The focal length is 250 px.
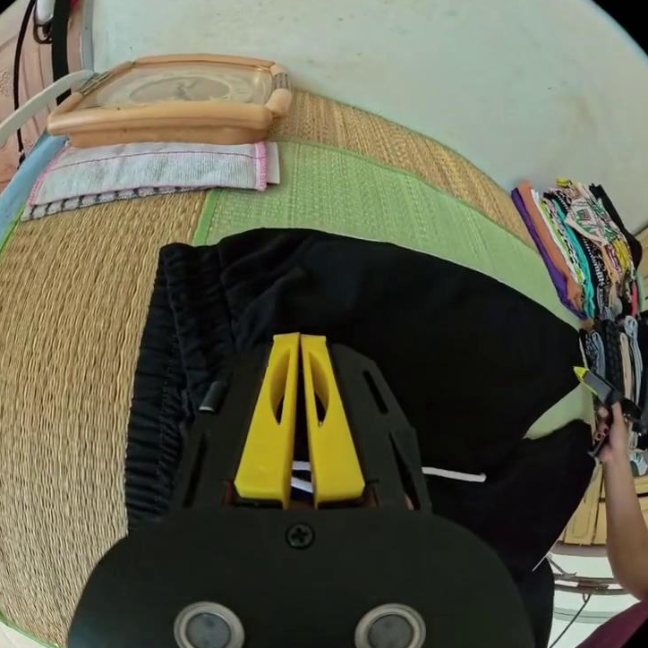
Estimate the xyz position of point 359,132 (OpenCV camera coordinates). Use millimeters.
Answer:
(94, -468, 516)

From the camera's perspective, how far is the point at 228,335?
0.719 ft

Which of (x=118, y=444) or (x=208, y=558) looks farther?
(x=118, y=444)

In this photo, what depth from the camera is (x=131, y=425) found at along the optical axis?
0.174 meters

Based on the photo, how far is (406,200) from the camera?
45.9cm

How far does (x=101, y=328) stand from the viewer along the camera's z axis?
193 mm

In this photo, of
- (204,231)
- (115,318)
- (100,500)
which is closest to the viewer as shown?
(100,500)

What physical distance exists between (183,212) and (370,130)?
1.762 ft

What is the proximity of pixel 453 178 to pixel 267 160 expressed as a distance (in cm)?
56.3

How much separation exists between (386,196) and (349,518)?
0.493 m

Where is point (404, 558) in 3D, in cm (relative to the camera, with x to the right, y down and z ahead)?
(1.9, 5.1, 3.9)

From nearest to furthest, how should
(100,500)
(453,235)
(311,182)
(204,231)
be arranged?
(100,500) → (204,231) → (311,182) → (453,235)

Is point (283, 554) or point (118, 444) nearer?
point (283, 554)

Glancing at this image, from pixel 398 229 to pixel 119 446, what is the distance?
0.484 m

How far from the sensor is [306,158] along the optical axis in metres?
0.396

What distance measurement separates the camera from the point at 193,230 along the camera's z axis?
27.1cm

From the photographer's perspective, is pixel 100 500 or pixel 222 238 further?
pixel 222 238

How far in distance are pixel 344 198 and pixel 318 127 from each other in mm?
238

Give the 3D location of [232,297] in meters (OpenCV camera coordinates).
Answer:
(-0.088, -0.027, 0.233)

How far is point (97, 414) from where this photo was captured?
164 millimetres

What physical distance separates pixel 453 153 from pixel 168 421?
3.478ft

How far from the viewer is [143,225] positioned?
0.249 metres

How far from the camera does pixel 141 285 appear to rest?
0.225 metres
